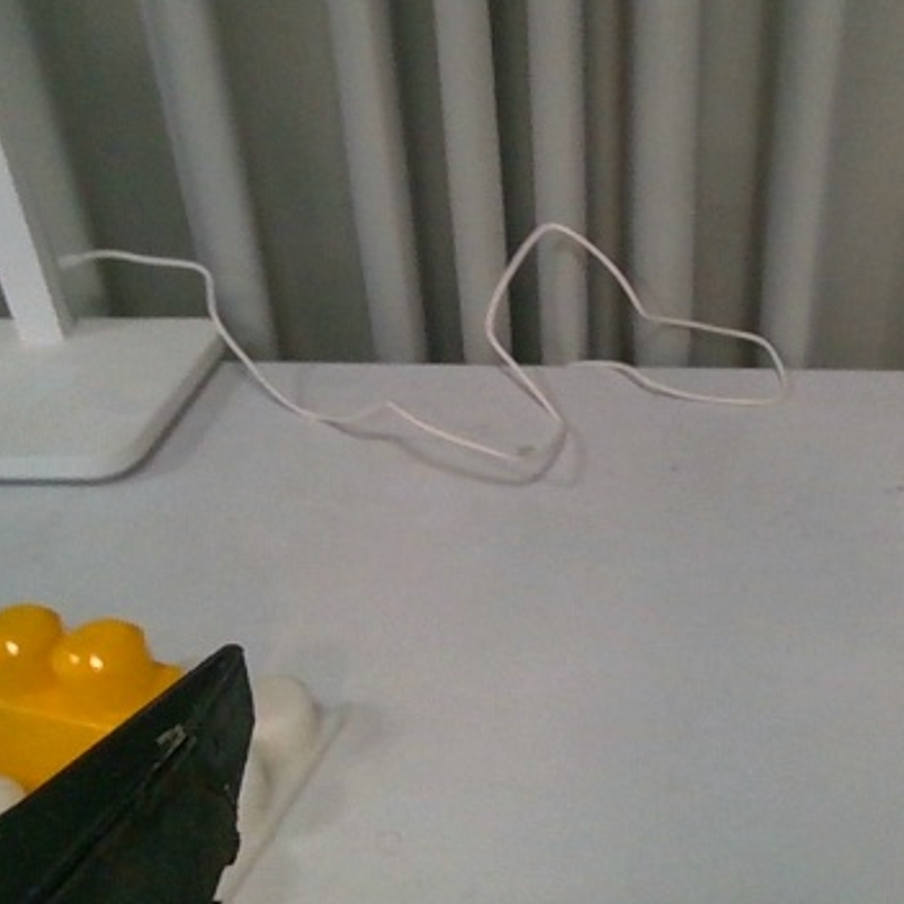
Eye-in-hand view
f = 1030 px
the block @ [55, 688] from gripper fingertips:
10.1 in.
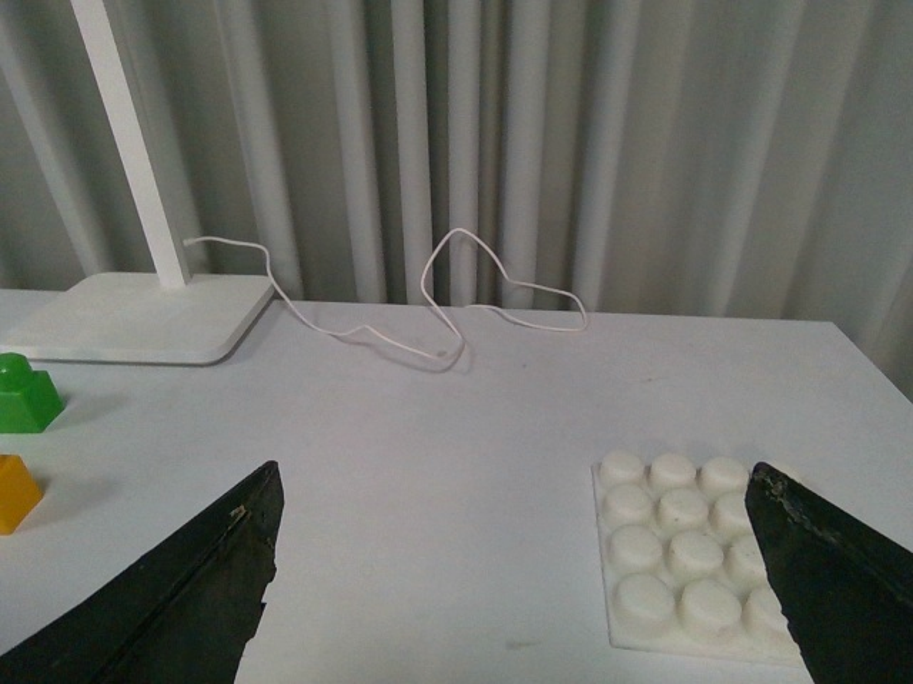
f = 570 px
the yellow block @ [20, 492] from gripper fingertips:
15.1 in.
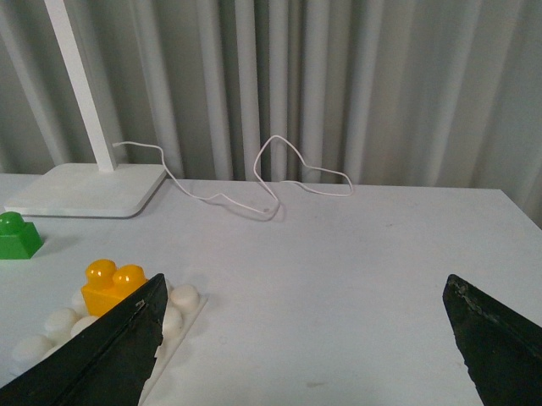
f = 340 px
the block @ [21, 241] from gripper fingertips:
17.6 in.
